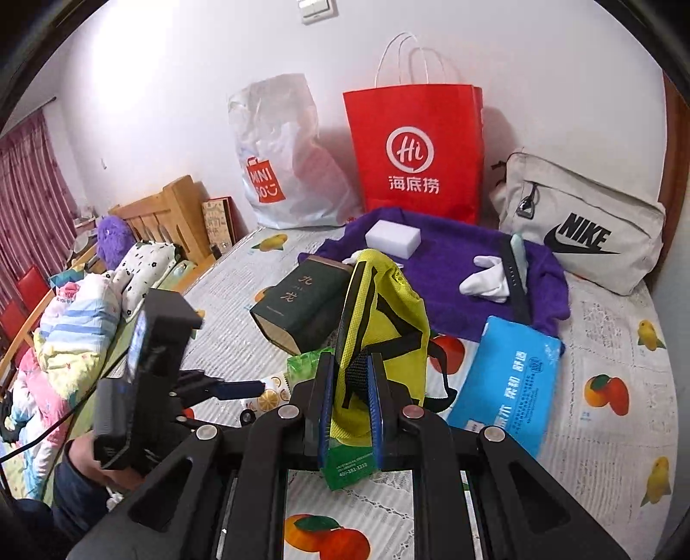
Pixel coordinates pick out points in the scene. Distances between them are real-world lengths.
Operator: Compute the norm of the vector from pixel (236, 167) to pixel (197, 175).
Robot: About 24.5 cm, straight-line.
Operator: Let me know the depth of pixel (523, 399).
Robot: 17.2 cm from the camera.
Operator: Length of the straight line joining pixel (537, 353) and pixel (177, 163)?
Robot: About 124.9 cm apart.
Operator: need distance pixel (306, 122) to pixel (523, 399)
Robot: Around 51.1 cm.
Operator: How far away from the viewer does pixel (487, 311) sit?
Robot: Its depth is about 31.7 cm.
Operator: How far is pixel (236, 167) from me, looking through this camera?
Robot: About 74.1 cm from the camera.
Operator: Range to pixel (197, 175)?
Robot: I'd say 83.7 cm.
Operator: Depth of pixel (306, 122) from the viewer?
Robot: 40.6 cm or so.
